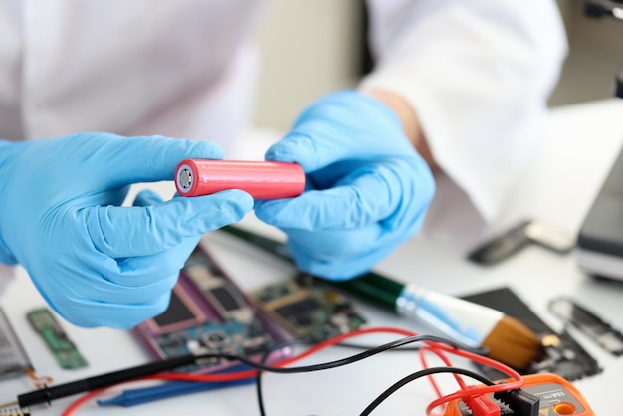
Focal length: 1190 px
- distance camera the blue nitrile glove at <348, 186>
(Unit: centimeters) Digits only.
= 62.0
- how far is the disassembled phone part at <210, 319> from the blue nitrile glove at <348, 186> in real life
(Unit: centimeters) Digits only.
= 10.4
- depth from camera for the brush with wooden handle
(Unit: centimeters) Digits only.
= 63.5
